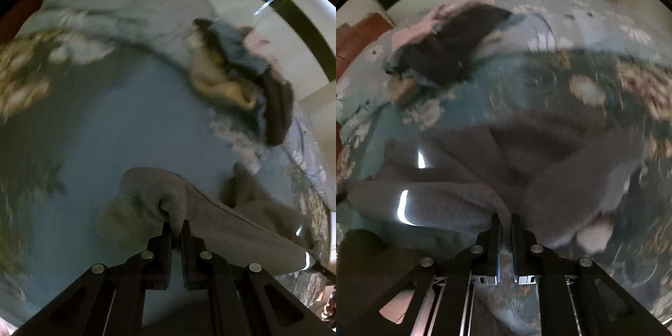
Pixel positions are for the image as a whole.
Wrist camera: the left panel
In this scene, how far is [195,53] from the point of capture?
12.24 inches

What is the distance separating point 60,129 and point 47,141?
0.093 feet

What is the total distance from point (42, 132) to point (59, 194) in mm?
100

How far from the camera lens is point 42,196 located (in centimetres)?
15.6

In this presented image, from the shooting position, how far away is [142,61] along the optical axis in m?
0.314

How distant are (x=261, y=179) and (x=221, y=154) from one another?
0.462ft

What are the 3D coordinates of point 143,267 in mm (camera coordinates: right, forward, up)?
(-12, 62, -46)

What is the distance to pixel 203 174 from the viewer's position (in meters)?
0.277

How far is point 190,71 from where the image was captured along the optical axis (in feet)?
1.143

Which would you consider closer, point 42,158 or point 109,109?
point 42,158

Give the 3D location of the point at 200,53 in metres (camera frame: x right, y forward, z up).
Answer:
(0.074, 0.312, 0.288)

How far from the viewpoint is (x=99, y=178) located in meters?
0.200

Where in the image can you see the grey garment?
(210, 225)

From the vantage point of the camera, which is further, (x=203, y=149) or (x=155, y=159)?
(x=203, y=149)

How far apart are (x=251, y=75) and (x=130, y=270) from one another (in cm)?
43.2

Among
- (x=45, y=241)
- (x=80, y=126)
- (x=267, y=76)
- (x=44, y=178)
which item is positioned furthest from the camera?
(x=267, y=76)

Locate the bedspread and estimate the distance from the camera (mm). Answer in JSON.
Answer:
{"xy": [119, 129], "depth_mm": 237}

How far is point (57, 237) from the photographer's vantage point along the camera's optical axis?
14.9 centimetres

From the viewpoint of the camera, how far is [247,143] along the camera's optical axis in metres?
0.373
